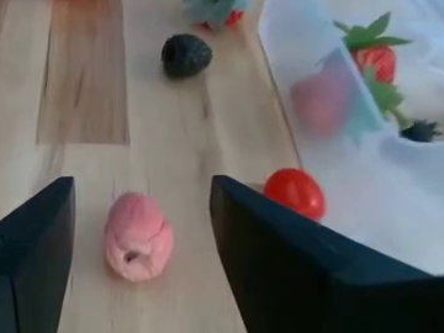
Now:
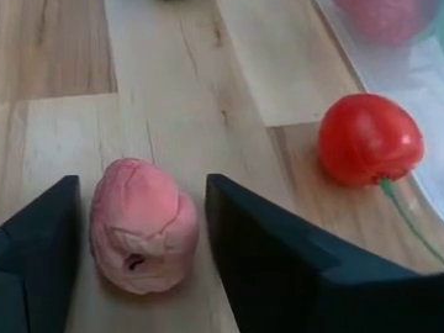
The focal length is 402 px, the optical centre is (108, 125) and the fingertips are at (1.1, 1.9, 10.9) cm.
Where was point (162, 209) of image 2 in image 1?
[151, 227]
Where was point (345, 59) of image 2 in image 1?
[293, 142]
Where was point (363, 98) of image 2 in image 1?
[292, 171]
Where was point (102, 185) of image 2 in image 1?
[115, 208]
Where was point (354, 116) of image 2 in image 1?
[284, 183]
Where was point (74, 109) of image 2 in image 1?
[98, 153]
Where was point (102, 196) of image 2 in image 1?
[115, 215]
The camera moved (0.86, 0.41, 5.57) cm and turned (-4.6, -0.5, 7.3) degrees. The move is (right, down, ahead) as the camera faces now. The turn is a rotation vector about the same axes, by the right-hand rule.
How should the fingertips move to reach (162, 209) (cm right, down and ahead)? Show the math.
Match in image 1: (151, 227)
Lens distortion: small
With the camera's turn undone = (151, 227) rotated by (4.6, 0.5, -7.3) degrees = (164, 187)
Parallax in y = 187 - 209 = -22 px
Pixels from centre = 187 - 125 = 62 px
Depth = (focal length * move down - pixels from centre * move ahead) / parallax = (402 * 0.41 - 62 * 5.57) / (-22) = (164.82 - 345.34) / (-22) = -180.52 / (-22) = 8.2 cm
Right of the camera = (x - centre x) * depth / focal length = (162 - 108) * 8.2 / 402 = 1.1 cm
Down from the camera = (y - centre y) * depth / focal length = (209 - 125) * 8.2 / 402 = 1.7 cm
Offset = (right, down, depth) - fingertips = (1.1, 1.7, 8.2) - (1.1, 1.9, 10.9) = (0.0, -0.2, -2.7) cm
Is that point where the fingertips would close? maybe
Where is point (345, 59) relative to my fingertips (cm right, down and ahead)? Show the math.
Match in image 1: (293, 142)
Lens distortion: small
With the camera's turn undone = (293, 142) rotated by (4.6, 0.5, -7.3) degrees = (296, 86)
Parallax in x = 296 - 345 = -49 px
Pixels from centre = 296 - 108 = 188 px
Depth = (focal length * move right - pixels from centre * move ahead) / parallax = (402 * 0.86 - 188 * 5.57) / (-49) = (345.72 - 1047.16) / (-49) = -701.44 / (-49) = 14.3 cm
Right of the camera = (x - centre x) * depth / focal length = (345 - 108) * 14.3 / 402 = 8.4 cm
Down from the camera = (y - centre y) * depth / focal length = (59 - 125) * 14.3 / 402 = -2.3 cm
Offset = (right, down, depth) - fingertips = (8.4, -2.3, 14.3) - (1.1, 1.9, 10.9) = (7.3, -4.2, 3.4) cm
Is that point where the fingertips would close? no
